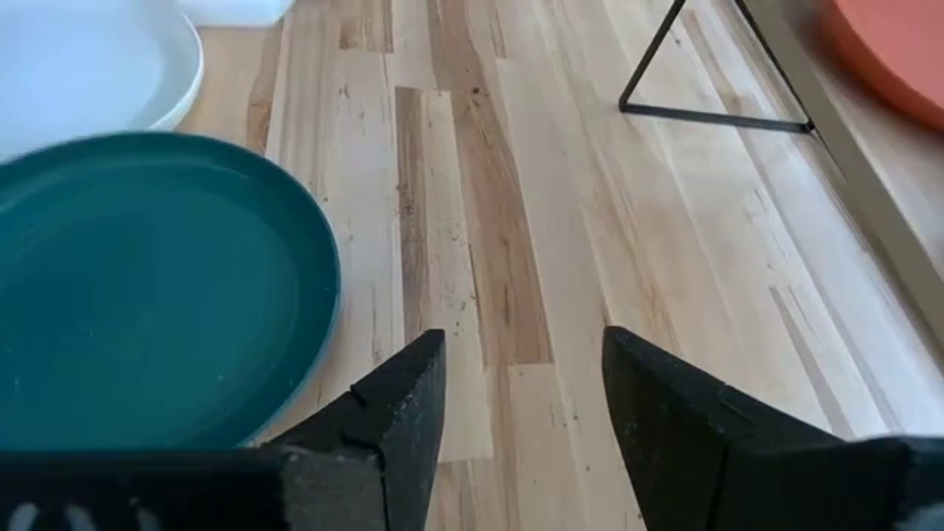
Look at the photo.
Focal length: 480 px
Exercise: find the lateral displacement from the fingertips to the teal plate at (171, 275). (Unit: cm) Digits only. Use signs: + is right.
-17.8
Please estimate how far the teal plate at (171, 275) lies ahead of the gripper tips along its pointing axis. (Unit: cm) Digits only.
14.4
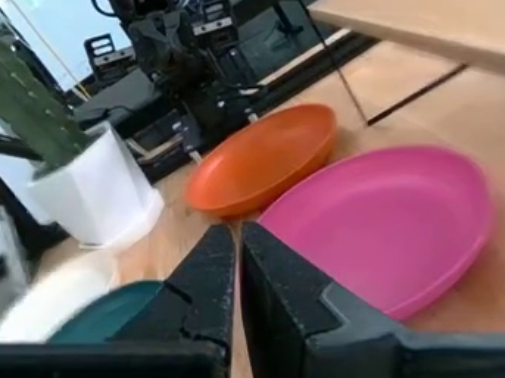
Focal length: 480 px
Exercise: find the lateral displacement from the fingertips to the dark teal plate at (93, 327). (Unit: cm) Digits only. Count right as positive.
-10.2
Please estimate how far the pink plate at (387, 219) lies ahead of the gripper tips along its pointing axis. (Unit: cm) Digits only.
23.8
